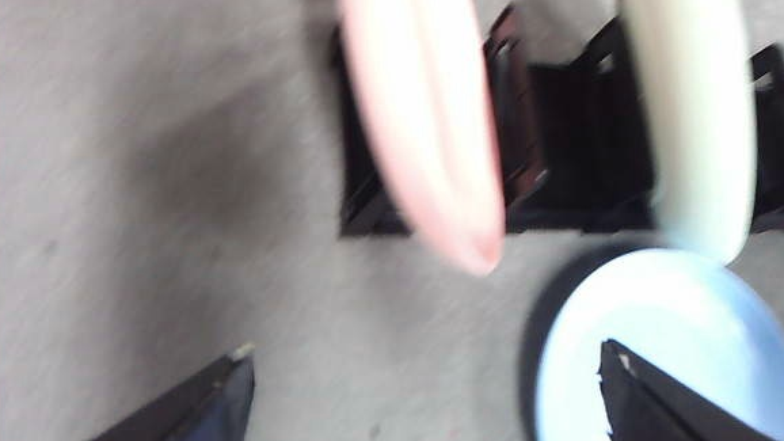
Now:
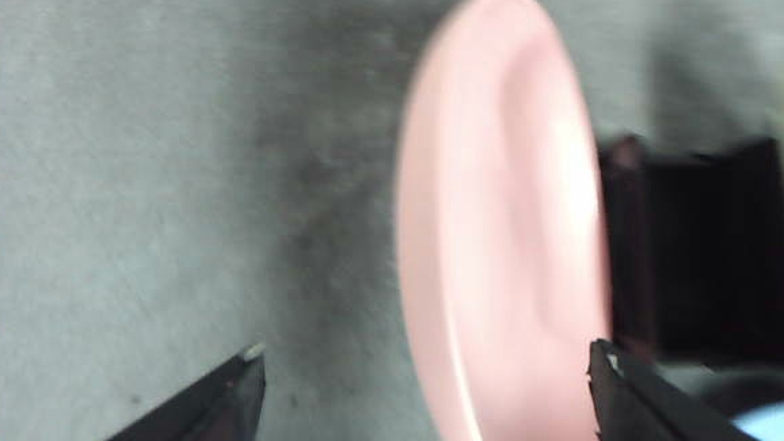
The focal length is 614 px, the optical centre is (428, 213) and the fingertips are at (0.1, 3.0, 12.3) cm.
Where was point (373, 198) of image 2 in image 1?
[288, 78]
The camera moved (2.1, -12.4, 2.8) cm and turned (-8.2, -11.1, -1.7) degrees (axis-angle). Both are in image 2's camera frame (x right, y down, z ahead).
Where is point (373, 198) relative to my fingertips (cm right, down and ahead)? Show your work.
In image 1: (288, 78)
Lens distortion: small
With the camera's turn undone = (288, 78) rotated by (8.2, 11.1, 1.7) degrees = (412, -16)
Shift in y = -16 - 198 = -214 px
Pixels from centre = -16 - 213 = -229 px
Depth = (focal length * move down - pixels from centre * move ahead) / shift = (614 * (-12.4) - (-229) * 2.8) / (-214) = (-7613.6 - (-641.2)) / (-214) = -6972.4 / (-214) = 32.6 cm
Right of the camera = (x - centre x) * depth / focal length = (373 - 428) * 32.6 / 614 = -2.9 cm
Down from the camera = (y - centre y) * depth / focal length = (198 - 213) * 32.6 / 614 = -0.8 cm
From the fingertips = (right, down, depth) - fingertips = (-2.9, -0.8, 32.6) - (0.1, 3.0, 12.3) = (-3.0, -3.8, 20.3) cm
If I closed now, would that point be between the fingertips? no
